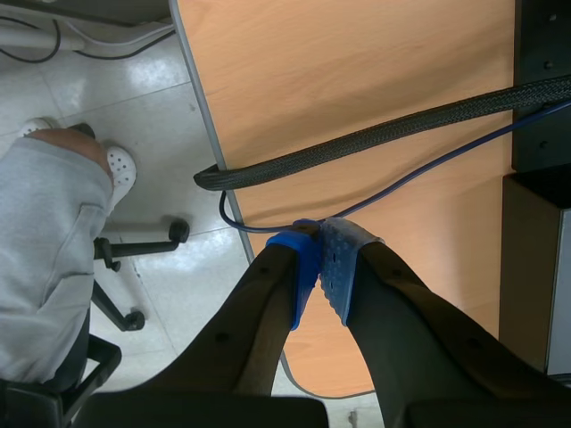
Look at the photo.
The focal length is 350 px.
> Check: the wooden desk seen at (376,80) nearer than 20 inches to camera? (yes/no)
yes
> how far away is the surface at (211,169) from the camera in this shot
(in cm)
35.4 centimeters
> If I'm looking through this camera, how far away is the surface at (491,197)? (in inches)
12.0 inches
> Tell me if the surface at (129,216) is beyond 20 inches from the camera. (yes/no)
yes
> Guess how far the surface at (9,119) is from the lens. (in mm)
1003 millimeters
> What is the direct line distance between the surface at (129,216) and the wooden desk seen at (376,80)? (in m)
1.030 meters
